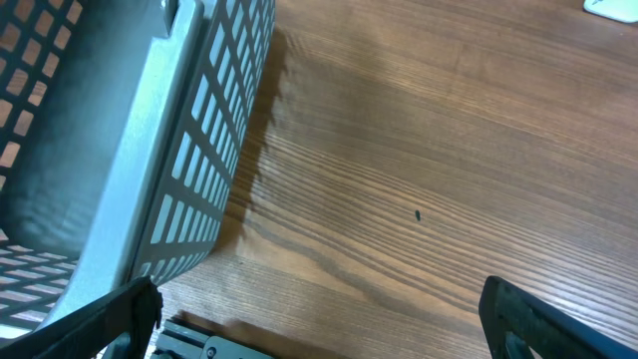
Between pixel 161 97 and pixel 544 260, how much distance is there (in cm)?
44.4

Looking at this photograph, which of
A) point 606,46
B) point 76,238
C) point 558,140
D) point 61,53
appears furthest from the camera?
point 606,46

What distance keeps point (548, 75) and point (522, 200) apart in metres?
0.190

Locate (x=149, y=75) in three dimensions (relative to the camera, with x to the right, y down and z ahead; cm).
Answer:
(-6.0, -3.7, 11.3)

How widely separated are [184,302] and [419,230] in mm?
284

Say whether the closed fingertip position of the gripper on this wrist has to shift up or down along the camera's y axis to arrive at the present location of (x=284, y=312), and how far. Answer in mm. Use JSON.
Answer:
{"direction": "down", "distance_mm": 115}

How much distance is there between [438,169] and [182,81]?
0.353 meters

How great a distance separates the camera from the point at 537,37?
1.512ft

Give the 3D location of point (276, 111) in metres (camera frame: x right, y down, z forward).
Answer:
(-0.055, -0.089, 0.420)

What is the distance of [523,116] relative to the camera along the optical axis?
1.410 feet

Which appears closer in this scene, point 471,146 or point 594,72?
point 471,146

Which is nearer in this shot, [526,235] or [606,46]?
[526,235]

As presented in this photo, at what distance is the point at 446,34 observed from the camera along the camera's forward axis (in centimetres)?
45.7

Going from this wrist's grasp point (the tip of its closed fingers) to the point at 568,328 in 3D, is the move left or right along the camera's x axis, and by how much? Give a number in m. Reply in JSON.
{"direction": "right", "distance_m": 0.051}

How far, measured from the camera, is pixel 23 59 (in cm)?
33.8

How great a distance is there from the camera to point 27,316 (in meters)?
0.183

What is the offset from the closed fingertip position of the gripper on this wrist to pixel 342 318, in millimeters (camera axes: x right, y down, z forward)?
(27, 122, 268)

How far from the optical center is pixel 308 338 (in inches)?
14.08

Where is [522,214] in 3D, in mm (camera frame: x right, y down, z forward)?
(252, 43, 397)

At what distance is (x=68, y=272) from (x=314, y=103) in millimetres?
315

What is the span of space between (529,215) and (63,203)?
54.9 cm

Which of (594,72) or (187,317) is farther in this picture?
(594,72)

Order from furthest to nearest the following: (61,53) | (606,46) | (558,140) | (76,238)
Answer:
1. (606,46)
2. (558,140)
3. (61,53)
4. (76,238)

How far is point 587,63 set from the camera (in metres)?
0.453

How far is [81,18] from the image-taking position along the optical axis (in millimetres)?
391

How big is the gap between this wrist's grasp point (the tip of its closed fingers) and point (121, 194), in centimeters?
7.0

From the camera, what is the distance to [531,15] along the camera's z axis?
1.541ft
